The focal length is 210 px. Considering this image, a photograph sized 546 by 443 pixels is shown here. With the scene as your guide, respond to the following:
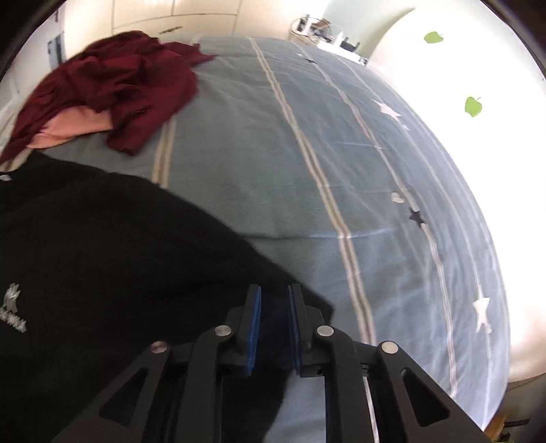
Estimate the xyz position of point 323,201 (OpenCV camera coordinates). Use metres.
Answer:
(0.050, -0.034, 0.204)

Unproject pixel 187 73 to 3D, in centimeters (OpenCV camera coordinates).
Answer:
(-13.5, -25.8, 23.8)

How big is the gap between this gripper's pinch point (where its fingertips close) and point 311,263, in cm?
5.7

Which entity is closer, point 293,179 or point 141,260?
point 141,260

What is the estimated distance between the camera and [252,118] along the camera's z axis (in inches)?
9.19

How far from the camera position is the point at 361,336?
0.166 metres

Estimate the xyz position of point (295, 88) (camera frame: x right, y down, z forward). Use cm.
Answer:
(3.9, -25.7, 29.9)

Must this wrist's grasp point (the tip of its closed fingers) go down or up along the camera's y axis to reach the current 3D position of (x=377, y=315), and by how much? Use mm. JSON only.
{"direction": "down", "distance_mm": 42}

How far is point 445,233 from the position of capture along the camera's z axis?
27.1cm

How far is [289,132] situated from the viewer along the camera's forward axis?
0.781ft

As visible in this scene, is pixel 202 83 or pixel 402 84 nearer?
pixel 202 83

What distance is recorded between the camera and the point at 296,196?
0.650 feet

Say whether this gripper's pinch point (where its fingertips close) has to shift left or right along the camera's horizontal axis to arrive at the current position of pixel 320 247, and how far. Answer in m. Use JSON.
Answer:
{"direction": "right", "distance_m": 0.041}

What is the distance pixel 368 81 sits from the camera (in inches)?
18.88

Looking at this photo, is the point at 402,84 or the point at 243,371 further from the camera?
the point at 402,84

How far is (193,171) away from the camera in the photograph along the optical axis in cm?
18.2

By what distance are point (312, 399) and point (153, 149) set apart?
28.1 centimetres

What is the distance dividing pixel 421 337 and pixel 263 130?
12.22 inches

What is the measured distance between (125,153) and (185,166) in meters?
0.078

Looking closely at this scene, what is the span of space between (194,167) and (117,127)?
0.448ft

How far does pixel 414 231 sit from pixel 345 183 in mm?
123

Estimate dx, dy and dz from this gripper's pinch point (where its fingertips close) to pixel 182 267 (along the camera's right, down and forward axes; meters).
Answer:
(-0.065, -0.014, 0.009)

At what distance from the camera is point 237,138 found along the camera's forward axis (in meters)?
0.212

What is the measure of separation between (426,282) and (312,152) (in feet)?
0.723

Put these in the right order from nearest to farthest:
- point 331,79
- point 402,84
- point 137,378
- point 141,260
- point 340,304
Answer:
point 137,378
point 141,260
point 340,304
point 331,79
point 402,84

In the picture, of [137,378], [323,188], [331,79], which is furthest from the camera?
[331,79]

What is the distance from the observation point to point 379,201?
238 millimetres
